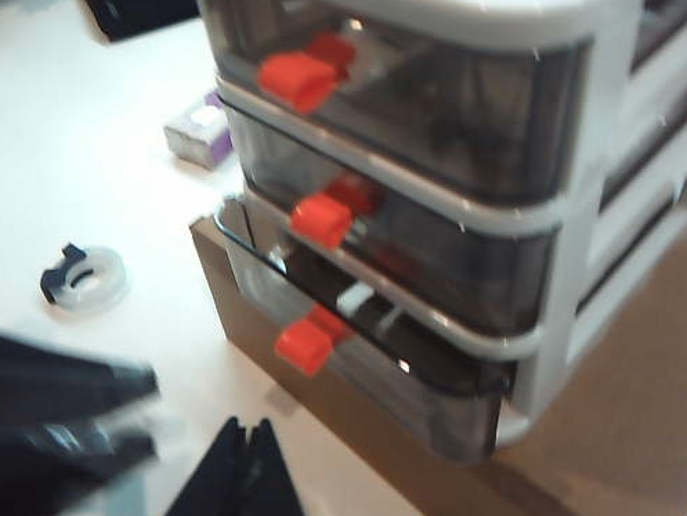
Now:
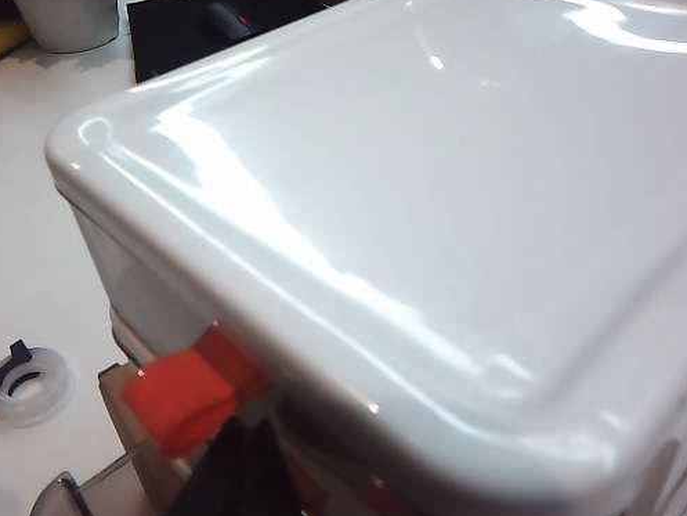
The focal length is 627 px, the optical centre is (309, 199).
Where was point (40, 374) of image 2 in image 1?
[96, 270]
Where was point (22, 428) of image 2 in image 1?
[95, 313]
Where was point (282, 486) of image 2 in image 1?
on the gripper
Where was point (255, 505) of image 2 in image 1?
on the gripper
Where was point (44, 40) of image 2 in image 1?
out of view
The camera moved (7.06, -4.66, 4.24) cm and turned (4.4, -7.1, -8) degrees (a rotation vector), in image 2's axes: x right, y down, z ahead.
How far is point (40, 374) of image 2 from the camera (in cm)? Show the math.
Match in image 1: (96, 270)
Lens distortion: small
Without the rotation = (96, 270) rotated by (-4.4, 7.1, 8) degrees = (167, 291)
Parallax in x = 167 - 40 = 127 px
Pixels from centre = 167 - 309 = -142 px
Depth = (focal length * move right - pixels from centre * move ahead) / parallax = (627 * 7.06 - (-142) * 4.24) / 127 = (4426.62 - (-602.08)) / 127 = 5028.7 / 127 = 39.6 cm
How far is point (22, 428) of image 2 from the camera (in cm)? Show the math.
Match in image 1: (95, 313)
Lens distortion: small
Without the rotation = (95, 313) rotated by (-4.4, 7.1, 8) degrees = (159, 333)
Parallax in x = 159 - 22 = 137 px
Pixels from centre = 159 - 309 = -150 px
Depth = (focal length * move right - pixels from centre * move ahead) / parallax = (627 * 7.06 - (-150) * 4.24) / 137 = (4426.62 - (-636)) / 137 = 5062.62 / 137 = 37.0 cm
